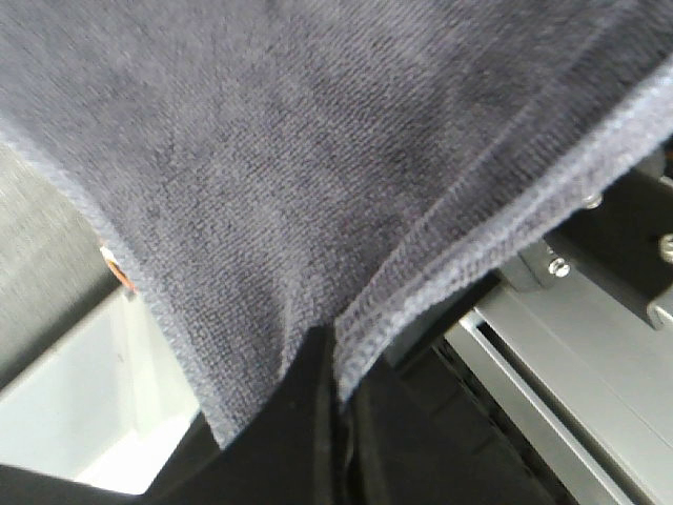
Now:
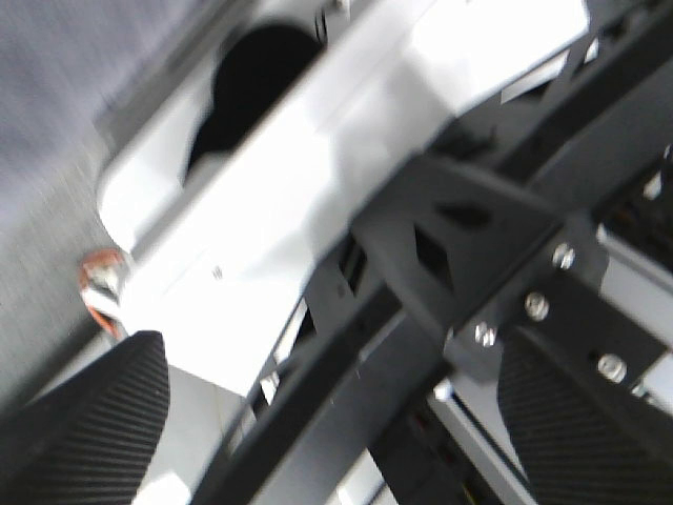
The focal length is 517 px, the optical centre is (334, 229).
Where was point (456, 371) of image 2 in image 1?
[486, 300]
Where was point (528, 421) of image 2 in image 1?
on the gripper
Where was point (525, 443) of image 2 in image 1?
on the gripper
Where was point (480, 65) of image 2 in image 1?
out of view
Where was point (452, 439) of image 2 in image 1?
[474, 377]
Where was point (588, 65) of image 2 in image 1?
out of view
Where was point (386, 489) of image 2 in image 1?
hidden
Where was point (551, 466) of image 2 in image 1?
on the gripper
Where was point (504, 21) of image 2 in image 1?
out of view
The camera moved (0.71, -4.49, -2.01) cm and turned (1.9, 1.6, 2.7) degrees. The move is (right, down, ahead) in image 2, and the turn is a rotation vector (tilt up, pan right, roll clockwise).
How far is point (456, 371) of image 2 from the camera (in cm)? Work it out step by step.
In image 1: (486, 300)
Lens distortion: small
With the camera's turn undone = (486, 300) rotated by (-1.9, -1.6, -2.7) degrees = (475, 310)
Parallax in y = 310 - 371 = -61 px
Pixels from centre = 310 - 229 = 81 px
Depth = (focal length × move down - pixels from centre × move ahead) / parallax = (517 × (-4.49) - 81 × (-2.01)) / (-61) = (-2321.33 - (-162.81)) / (-61) = -2158.52 / (-61) = 35.4 cm
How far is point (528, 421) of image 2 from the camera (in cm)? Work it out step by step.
In image 1: it moves with the camera, so can't triangulate
Estimated depth ≈ 10.8 cm
